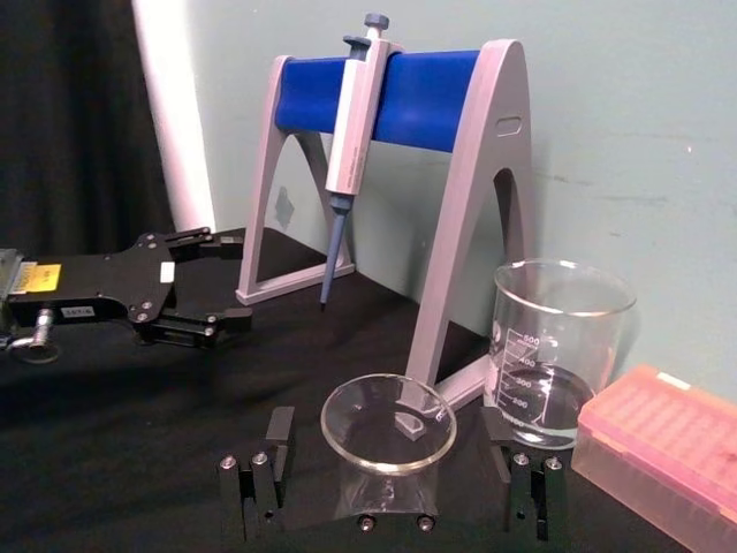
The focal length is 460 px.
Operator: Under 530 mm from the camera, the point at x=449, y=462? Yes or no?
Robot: yes
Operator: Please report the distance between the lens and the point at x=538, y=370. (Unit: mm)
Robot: 308
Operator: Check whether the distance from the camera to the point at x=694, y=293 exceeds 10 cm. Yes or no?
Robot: yes
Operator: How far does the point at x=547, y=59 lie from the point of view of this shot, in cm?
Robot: 34.9
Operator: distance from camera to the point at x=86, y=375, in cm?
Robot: 41.2
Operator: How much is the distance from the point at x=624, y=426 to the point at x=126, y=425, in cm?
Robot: 35.8
